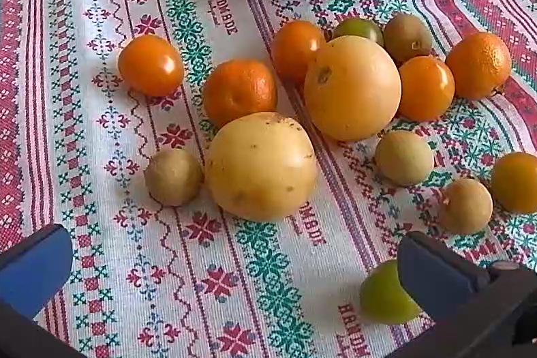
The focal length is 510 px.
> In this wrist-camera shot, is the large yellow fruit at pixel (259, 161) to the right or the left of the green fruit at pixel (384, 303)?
Left
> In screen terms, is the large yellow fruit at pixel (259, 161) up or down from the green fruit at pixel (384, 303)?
Up
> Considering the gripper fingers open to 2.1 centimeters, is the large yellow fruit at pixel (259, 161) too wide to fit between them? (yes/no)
Yes
